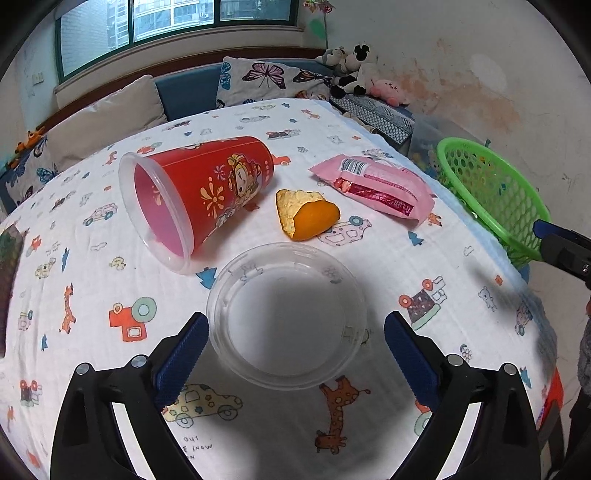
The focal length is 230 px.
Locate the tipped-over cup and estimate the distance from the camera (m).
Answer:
[196,192], 0.122 m

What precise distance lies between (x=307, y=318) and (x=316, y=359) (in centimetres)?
2.8

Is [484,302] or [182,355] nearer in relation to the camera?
[182,355]

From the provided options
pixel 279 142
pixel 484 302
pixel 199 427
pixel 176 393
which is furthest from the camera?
pixel 279 142

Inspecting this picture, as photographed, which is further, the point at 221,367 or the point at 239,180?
the point at 239,180

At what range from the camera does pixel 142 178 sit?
14.3 cm

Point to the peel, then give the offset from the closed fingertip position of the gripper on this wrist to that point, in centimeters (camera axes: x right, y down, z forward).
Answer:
(307, 214), offset (0.9, -6.2, 3.6)

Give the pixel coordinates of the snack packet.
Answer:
(377, 187)

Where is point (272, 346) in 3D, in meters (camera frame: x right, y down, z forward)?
(-0.014, 0.058, 0.131)

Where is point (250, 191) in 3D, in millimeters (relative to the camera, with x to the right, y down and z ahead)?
(-35, -48, 175)

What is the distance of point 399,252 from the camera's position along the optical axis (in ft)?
0.601

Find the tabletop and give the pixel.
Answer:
(92, 281)

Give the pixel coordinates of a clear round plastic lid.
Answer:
(286, 319)

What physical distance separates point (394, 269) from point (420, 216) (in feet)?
0.176

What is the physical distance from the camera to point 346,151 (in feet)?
0.943

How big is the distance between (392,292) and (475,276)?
10.5 centimetres

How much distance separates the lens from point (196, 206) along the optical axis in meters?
0.123

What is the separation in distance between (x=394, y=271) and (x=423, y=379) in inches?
4.49

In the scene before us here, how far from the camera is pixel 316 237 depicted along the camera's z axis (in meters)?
0.187

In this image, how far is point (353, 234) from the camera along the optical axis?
191 mm

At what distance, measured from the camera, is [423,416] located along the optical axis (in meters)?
0.101

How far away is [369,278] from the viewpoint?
165 millimetres
